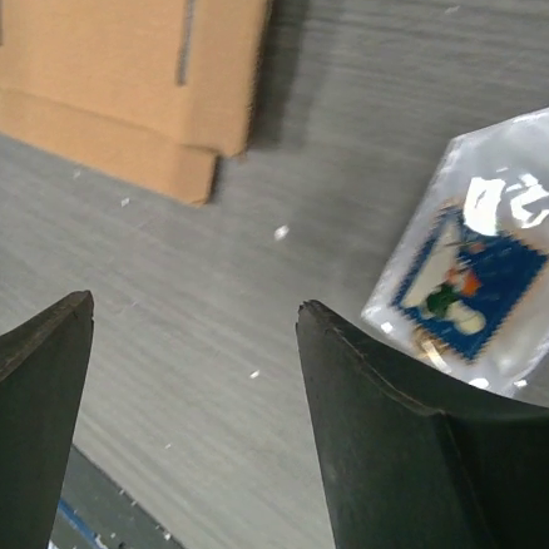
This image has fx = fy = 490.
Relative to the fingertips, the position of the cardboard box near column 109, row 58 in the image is higher.
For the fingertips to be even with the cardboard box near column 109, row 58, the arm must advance 4.5in.
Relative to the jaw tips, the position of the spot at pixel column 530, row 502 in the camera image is lower.
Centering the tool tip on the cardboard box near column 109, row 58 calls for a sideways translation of 1.5in to the left.
